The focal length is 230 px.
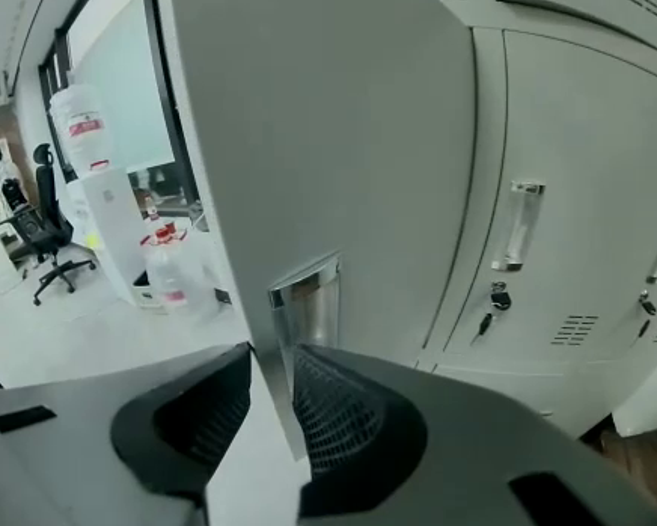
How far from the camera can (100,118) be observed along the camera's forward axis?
667 mm

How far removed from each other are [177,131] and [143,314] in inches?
43.67

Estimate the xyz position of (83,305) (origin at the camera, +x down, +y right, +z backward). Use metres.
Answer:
(0.369, -1.717, -1.054)

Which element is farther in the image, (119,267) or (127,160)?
(127,160)

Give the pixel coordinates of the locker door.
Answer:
(306, 112)

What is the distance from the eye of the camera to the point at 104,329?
0.920m

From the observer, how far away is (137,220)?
39.47 inches

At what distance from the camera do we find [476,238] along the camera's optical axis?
241 millimetres

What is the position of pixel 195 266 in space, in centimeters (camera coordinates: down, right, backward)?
(2.5, -64.1, -98.2)

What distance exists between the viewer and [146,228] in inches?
42.66

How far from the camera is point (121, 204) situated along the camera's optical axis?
0.888 m

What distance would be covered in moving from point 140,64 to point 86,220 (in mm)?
1093

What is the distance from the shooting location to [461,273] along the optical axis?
0.871 ft

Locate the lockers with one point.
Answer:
[576,157]

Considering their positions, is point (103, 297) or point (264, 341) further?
point (103, 297)

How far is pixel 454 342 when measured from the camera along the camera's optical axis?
1.119ft

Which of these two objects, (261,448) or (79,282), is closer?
(261,448)

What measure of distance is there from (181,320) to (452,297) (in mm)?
1186

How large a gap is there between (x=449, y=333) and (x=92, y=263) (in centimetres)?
266.4
